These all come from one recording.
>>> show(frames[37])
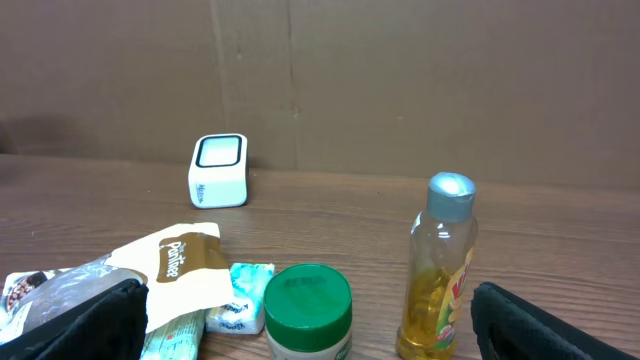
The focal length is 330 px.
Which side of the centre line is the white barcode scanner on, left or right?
left
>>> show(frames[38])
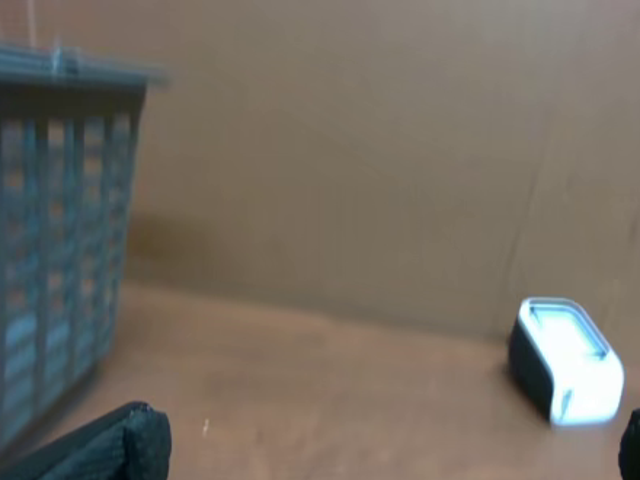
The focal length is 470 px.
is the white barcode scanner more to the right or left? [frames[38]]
right
